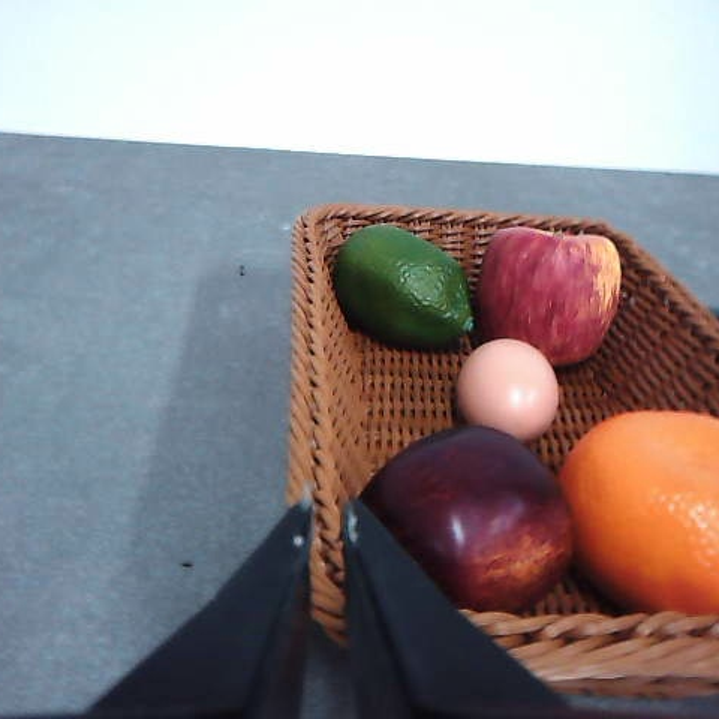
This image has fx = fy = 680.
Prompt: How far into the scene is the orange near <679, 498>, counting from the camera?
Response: Around 20.9 centimetres

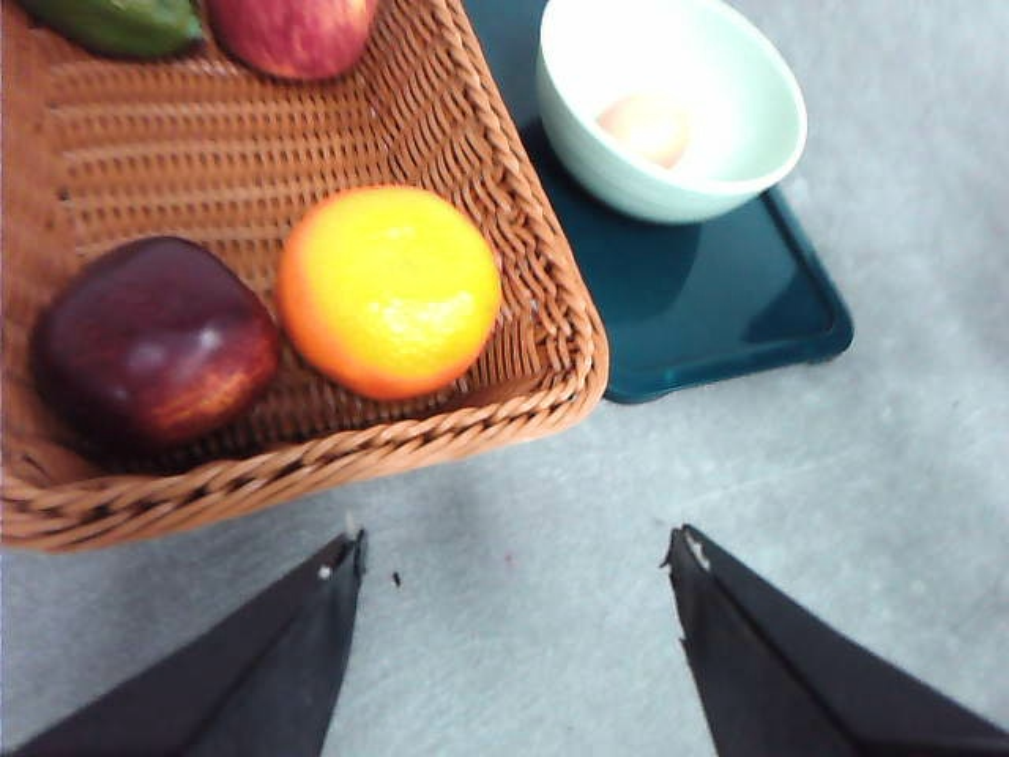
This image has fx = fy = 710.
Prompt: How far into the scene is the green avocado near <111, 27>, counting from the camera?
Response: Around 27.9 centimetres

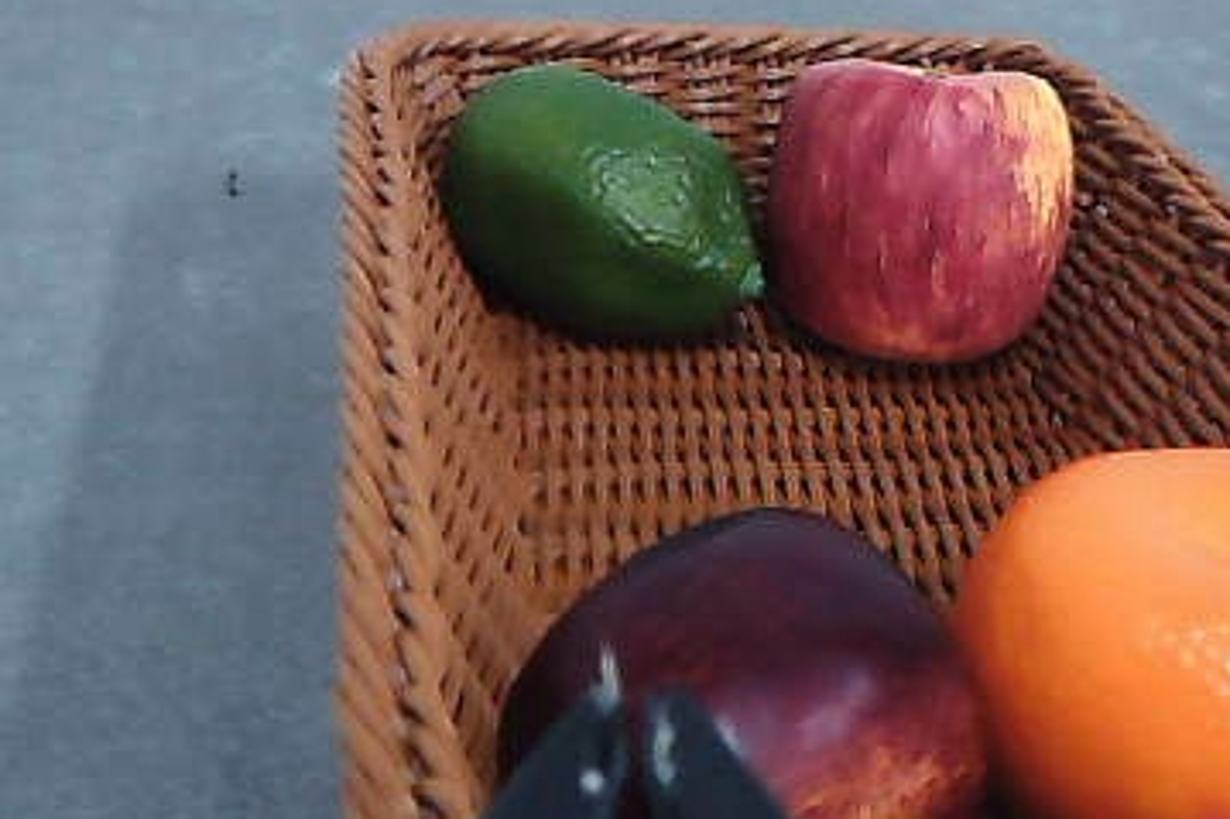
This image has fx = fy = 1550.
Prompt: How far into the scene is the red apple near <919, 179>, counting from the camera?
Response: Around 33.7 centimetres

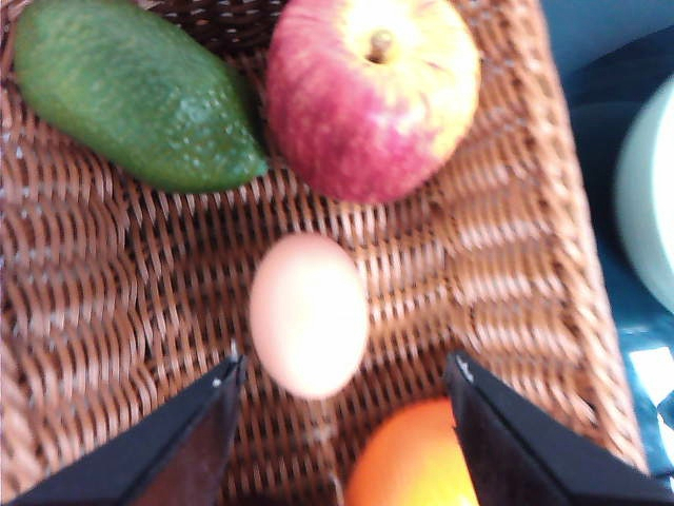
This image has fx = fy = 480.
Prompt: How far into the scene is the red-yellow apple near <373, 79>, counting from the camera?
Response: Around 13.6 centimetres

